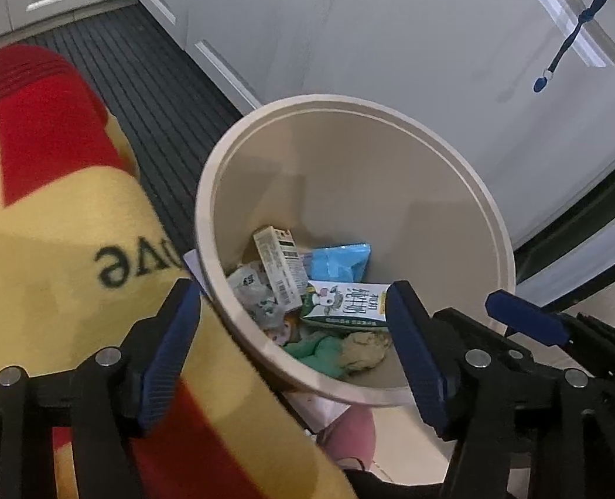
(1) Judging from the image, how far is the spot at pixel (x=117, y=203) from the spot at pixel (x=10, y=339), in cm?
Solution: 7.4
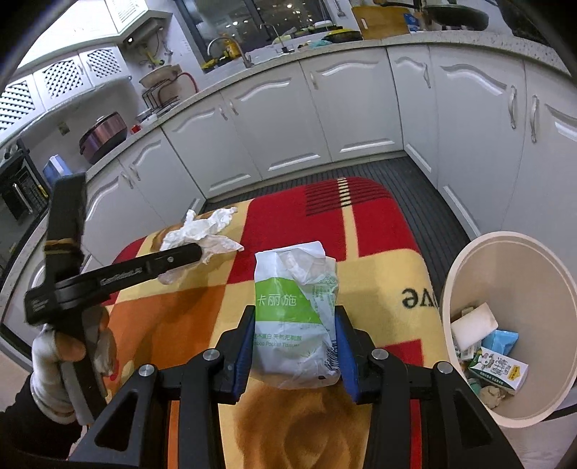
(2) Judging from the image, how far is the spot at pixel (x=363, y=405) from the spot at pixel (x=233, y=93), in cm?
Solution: 128.9
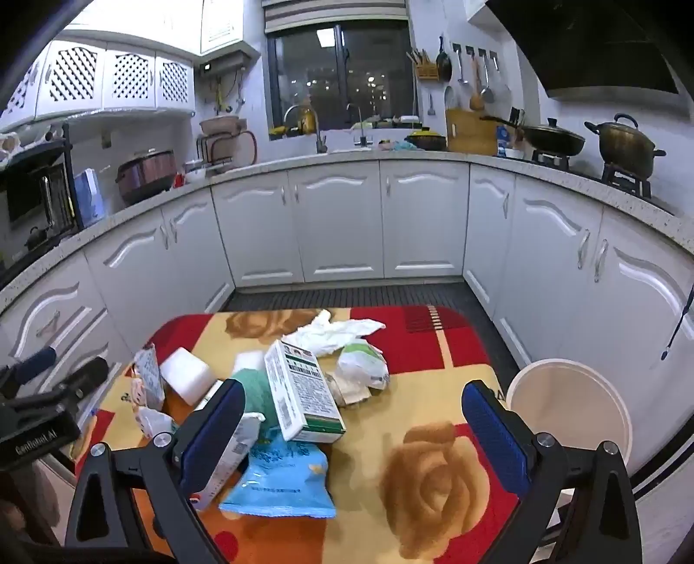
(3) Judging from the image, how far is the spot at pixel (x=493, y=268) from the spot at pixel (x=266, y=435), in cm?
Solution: 111.5
